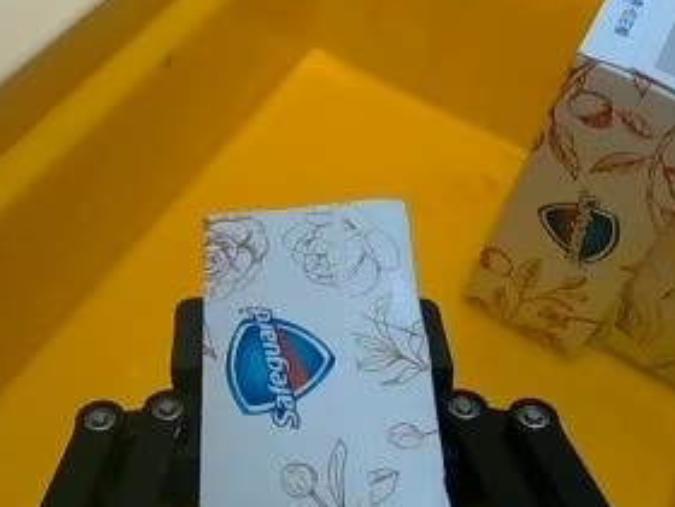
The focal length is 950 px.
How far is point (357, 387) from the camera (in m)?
0.145
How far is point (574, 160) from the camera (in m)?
0.219
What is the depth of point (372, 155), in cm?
31.2
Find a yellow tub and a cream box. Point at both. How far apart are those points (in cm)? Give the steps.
Yellow tub: at (273, 109), depth ≈ 32.2 cm
Cream box: at (314, 418), depth ≈ 14.2 cm
Offset across the image ≈ 5.3 cm
Depth offset = 32.2 - 14.2 = 18.0 cm
Distance = √(offset across the image² + depth offset²) = √(5.3² + 18.0²) = 18.8 cm
